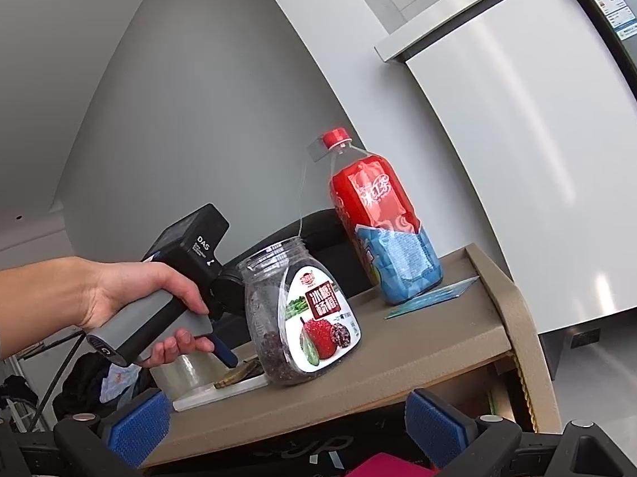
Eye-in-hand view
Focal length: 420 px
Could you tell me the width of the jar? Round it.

8 cm.

